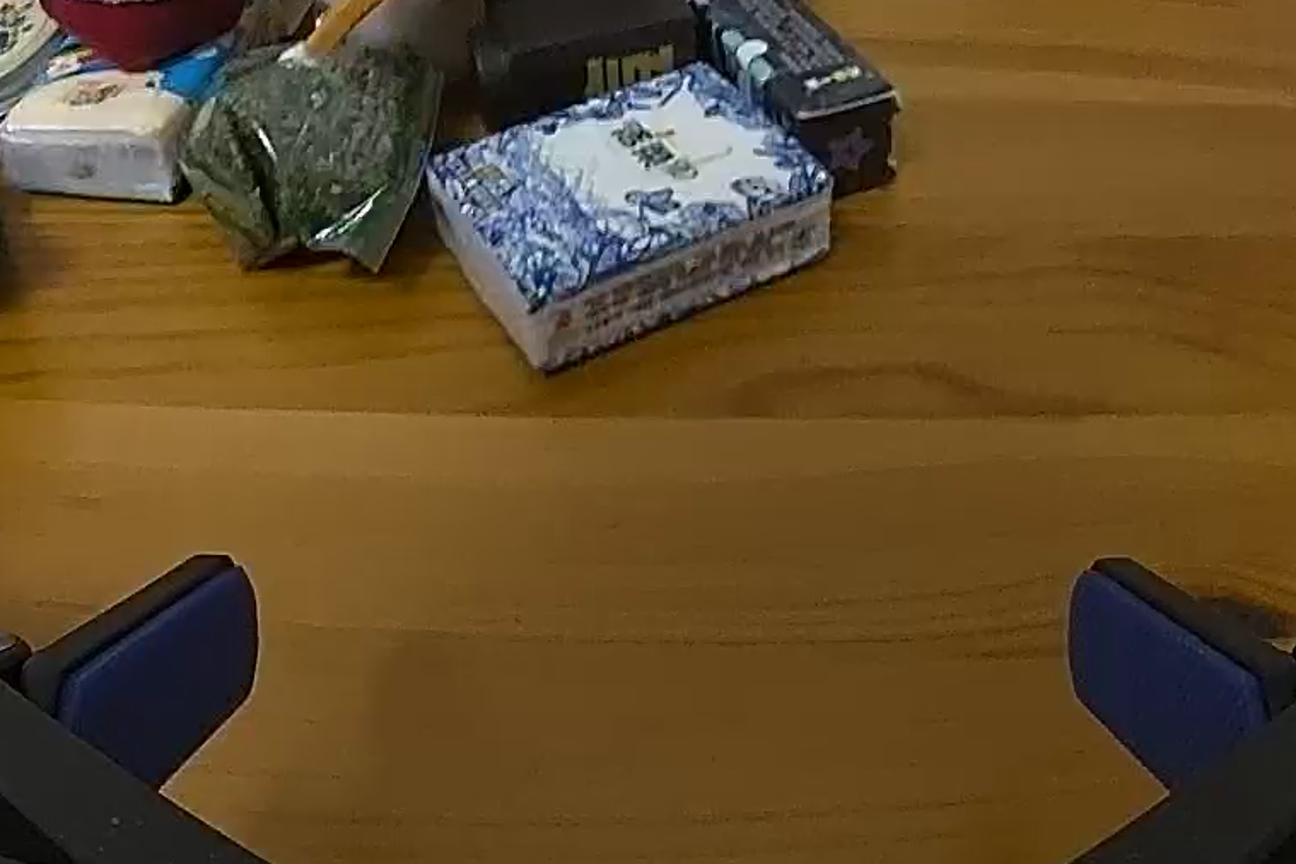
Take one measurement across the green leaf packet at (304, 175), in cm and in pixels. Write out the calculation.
Real size ≈ 4.0 cm
Edges: (296, 255), (318, 58)
Apparent size = √((318 − 296)² + (255 − 58)²) = 198 px
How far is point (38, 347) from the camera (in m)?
0.24
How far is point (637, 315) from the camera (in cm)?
23.0
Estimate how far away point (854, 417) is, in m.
0.22
